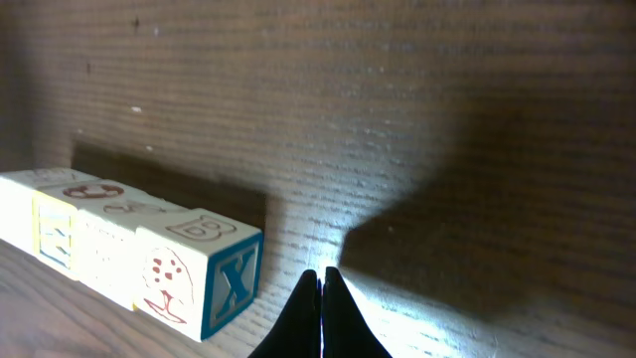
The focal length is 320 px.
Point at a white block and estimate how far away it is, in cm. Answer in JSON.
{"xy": [200, 250], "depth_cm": 9.4}
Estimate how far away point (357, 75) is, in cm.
9.7
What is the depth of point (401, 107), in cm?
9.2
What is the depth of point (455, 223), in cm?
9.0
